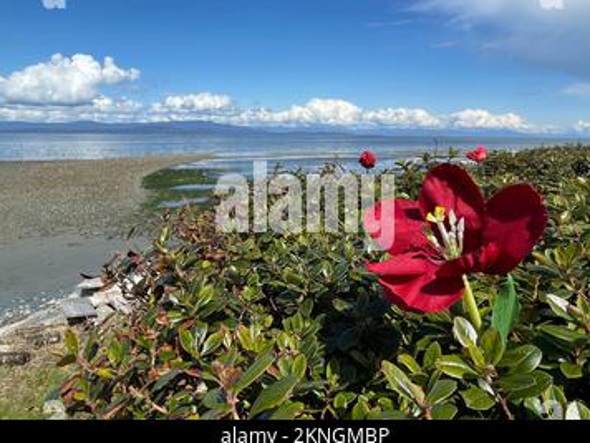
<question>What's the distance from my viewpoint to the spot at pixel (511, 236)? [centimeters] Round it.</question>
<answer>approximately 37 cm</answer>
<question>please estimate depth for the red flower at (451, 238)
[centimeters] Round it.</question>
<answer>approximately 38 cm</answer>
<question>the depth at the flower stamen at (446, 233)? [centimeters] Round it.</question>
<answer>approximately 38 cm</answer>
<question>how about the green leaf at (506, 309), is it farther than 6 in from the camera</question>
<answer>yep</answer>
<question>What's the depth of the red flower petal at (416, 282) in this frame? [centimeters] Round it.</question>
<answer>approximately 37 cm</answer>
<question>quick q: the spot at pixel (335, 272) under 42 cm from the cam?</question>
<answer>nope</answer>
